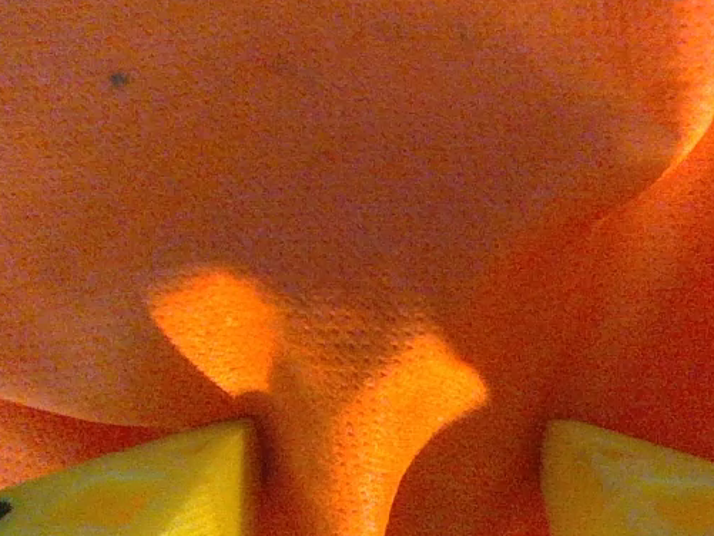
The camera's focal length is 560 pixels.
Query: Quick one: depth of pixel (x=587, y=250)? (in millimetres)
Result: 88 millimetres
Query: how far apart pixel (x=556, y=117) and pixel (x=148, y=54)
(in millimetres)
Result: 63 millimetres
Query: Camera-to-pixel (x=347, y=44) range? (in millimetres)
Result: 83 millimetres
